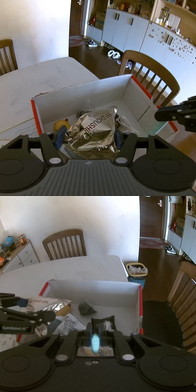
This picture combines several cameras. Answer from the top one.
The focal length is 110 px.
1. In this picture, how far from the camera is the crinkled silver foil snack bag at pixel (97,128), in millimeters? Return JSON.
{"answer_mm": 118}
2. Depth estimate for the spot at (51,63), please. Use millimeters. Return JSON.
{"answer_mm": 473}
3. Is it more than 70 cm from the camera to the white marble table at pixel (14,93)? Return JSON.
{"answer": false}
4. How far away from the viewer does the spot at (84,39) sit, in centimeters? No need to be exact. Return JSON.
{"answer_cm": 263}
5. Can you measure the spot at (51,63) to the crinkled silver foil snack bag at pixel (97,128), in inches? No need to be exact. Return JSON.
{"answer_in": 18}
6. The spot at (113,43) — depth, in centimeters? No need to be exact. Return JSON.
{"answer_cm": 212}
